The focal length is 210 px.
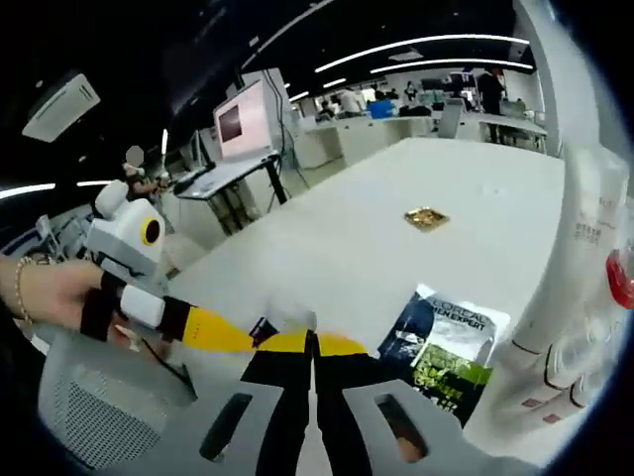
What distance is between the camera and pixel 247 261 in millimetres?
380

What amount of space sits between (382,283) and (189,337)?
215 mm

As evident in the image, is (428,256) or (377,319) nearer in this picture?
(377,319)

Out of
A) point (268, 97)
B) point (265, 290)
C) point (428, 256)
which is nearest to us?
point (428, 256)

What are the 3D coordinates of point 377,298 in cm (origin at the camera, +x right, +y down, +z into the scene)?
(7.4, 6.9, 22.8)

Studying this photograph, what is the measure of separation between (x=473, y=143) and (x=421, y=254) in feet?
2.618

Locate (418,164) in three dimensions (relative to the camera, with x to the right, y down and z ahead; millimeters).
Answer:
(326, -233, 565)

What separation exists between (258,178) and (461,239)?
6.348 feet

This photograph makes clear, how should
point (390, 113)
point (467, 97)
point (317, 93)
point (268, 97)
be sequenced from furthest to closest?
point (317, 93)
point (467, 97)
point (390, 113)
point (268, 97)

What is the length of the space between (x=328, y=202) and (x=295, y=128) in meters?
3.416

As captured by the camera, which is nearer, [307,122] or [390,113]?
[390,113]

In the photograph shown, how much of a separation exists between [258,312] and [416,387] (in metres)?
0.212

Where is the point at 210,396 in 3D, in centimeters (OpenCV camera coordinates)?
(-11.5, 17.6, 16.5)

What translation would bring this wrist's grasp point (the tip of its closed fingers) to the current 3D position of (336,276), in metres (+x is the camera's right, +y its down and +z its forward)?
(0.020, -0.005, 0.154)

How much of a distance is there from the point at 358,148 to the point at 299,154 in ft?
4.200

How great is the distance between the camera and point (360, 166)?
2.220 feet

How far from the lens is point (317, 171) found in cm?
354.4

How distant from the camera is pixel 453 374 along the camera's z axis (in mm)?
121

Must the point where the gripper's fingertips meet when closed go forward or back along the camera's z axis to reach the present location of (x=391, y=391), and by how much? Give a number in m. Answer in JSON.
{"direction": "back", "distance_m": 0.076}

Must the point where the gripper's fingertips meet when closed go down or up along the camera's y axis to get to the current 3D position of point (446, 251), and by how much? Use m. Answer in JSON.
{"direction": "up", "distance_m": 0.039}

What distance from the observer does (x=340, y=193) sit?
0.518m

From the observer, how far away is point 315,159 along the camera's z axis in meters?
3.613

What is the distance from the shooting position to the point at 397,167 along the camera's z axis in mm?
581

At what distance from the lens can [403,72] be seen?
11.472 feet

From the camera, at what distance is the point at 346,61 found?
12.693 feet

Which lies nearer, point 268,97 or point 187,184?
point 268,97

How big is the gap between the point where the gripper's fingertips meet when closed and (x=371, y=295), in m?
0.123
